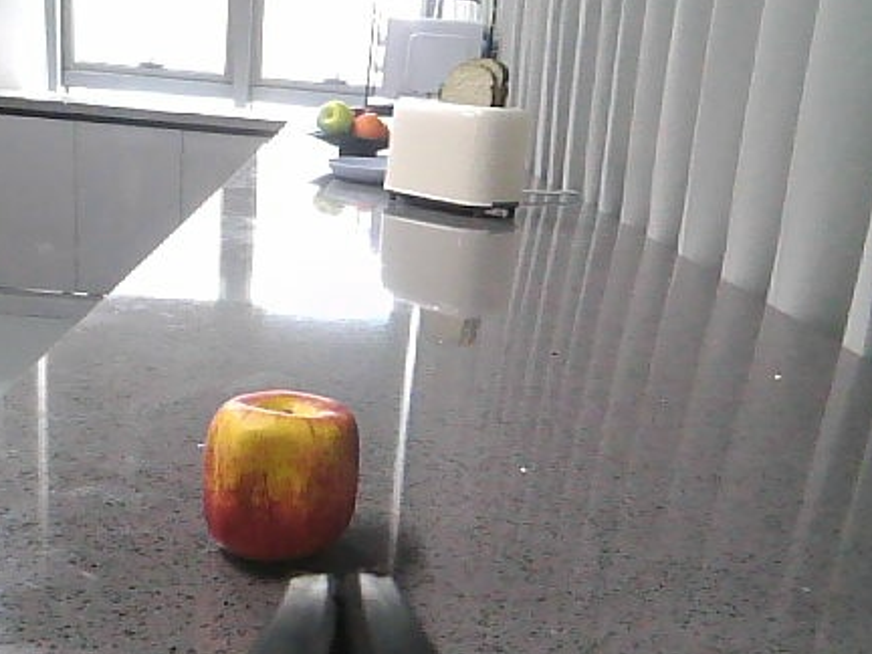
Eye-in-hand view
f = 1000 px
- Measuring how far the apple is from the cream toaster, with the tape's end hooked on the cream toaster, which way does the tape run across the photo: left or right?
- Left
- If the image were rotated 180 degrees, which side of the apple would the cream toaster be on, right or left?
- Left
- If a report wrongly lists one of the apple or the cream toaster as the larger, which one does it list?
- The apple
- For a loop over y counting up from 0 in top-left-origin pixel coordinates, which is reached first, the cream toaster or the apple?
- The cream toaster
- Does the cream toaster miss out on being the more distant of it and the apple from the lens?
- No
